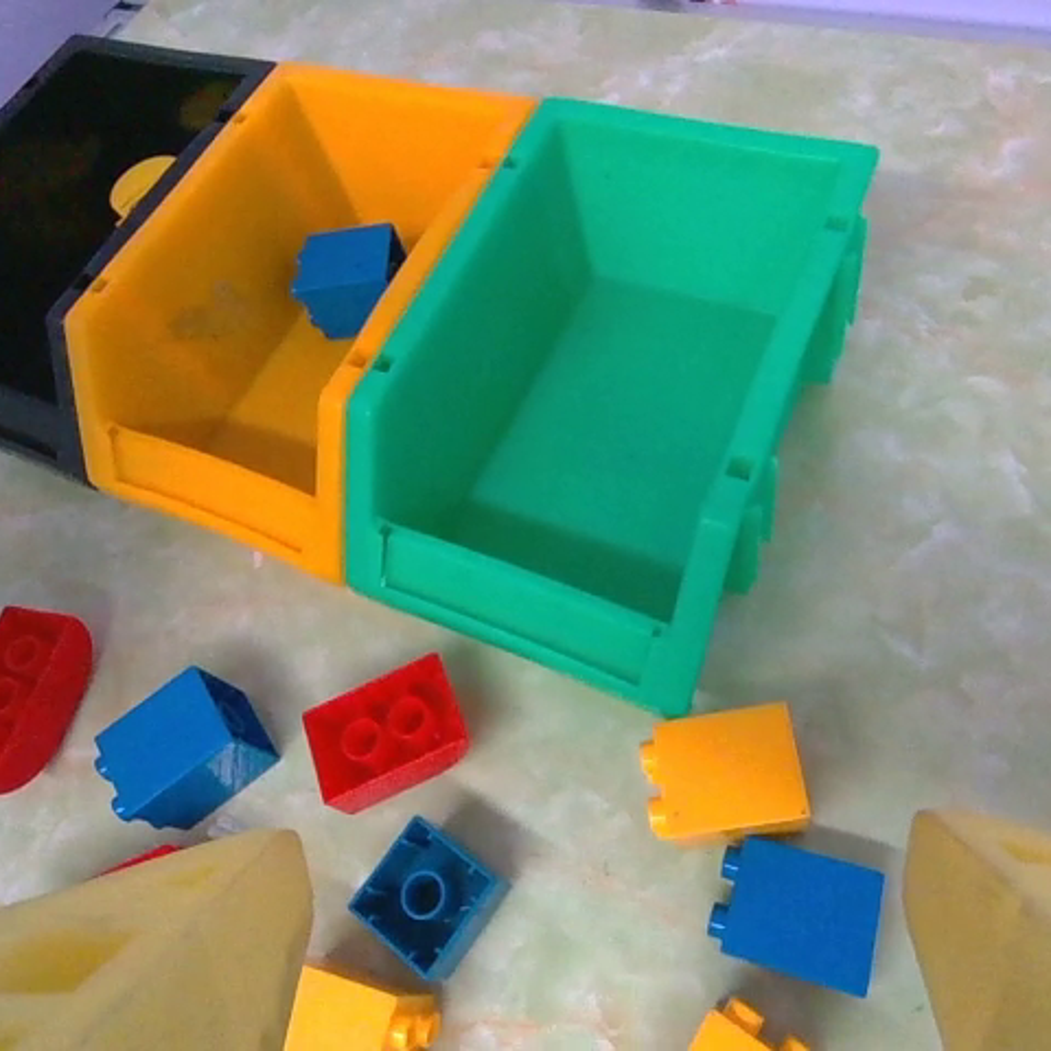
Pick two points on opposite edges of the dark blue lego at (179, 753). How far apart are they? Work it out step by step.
Physical size: about 4.2 cm
Opposite edges: (142, 703), (218, 805)
Size in the image = sqrt((218 - 142)^2 + (805 - 703)^2) = 127 px
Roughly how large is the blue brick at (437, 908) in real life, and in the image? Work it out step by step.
Physical size: about 3.5 cm
Opposite edges: (379, 865), (476, 938)
Size in the image = sqrt((476 - 379)^2 + (938 - 865)^2) = 121 px
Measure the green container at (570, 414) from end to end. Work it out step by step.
Physical size: about 18.4 cm
Opposite edges: (494, 643), (692, 120)
Size in the image = sqrt((692 - 494)^2 + (643 - 120)^2) = 559 px
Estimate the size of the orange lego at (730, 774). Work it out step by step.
Physical size: about 4.0 cm
Opposite edges: (655, 785), (800, 764)
Size in the image = sqrt((800 - 655)^2 + (785 - 764)^2) = 147 px
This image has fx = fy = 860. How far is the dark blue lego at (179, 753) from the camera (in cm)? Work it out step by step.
Distance from the camera = focal length * physical size / size in the image = 860 * 4.2 / 127 = 28.4 cm
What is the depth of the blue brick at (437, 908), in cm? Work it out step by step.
Distance from the camera = focal length * physical size / size in the image = 860 * 3.5 / 121 = 24.9 cm
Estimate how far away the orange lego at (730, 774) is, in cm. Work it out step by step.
Distance from the camera = focal length * physical size / size in the image = 860 * 4.0 / 147 = 23.4 cm
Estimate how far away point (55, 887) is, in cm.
28.4
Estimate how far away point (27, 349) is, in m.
0.396
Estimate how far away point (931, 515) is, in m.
0.289
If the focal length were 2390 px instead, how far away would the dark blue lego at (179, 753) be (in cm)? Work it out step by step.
Distance from the camera = focal length * physical size / size in the image = 2390 * 4.2 / 127 = 79.0 cm
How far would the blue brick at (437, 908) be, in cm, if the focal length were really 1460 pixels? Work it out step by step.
Distance from the camera = focal length * physical size / size in the image = 1460 * 3.5 / 121 = 42.2 cm
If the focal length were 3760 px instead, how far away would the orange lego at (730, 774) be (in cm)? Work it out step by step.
Distance from the camera = focal length * physical size / size in the image = 3760 * 4.0 / 147 = 102.3 cm
